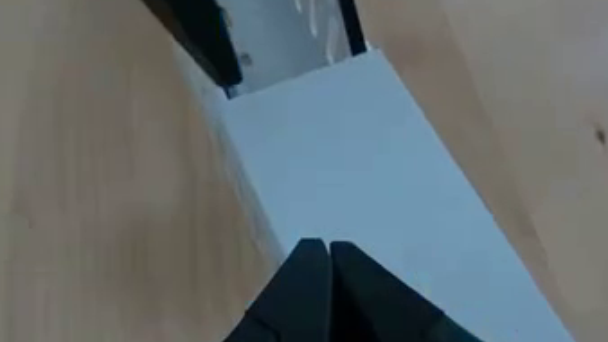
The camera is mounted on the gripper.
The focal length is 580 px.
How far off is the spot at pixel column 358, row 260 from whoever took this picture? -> About 9.6 cm from the camera.
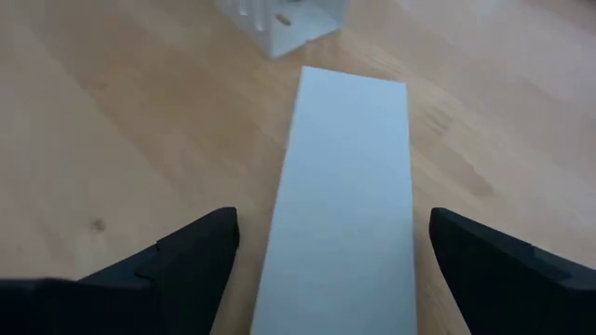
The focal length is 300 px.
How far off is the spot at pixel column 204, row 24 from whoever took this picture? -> About 14.8 cm from the camera.
